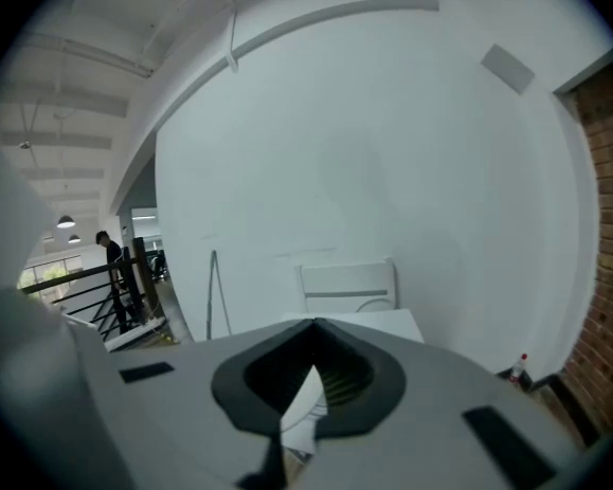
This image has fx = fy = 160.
Prompt: Tell me how far into the scene the spot at pixel x=198, y=133 sits, measured from the camera.
Response: 73.8 cm

Prompt: Is the spot at pixel x=231, y=178 less than 30 cm out from the lens? True or false?
Response: False

Prompt: If you stretched a string from the spot at pixel x=311, y=155 straight to the spot at pixel x=172, y=298, how long would it be?
Response: 308.3 cm

Prompt: Is the spot at pixel x=259, y=284 more distant from the camera than 100 cm? True or false?
Response: False

Prompt: hey which is further back, the spot at pixel x=311, y=155 or the spot at pixel x=172, y=298
Response: The spot at pixel x=172, y=298

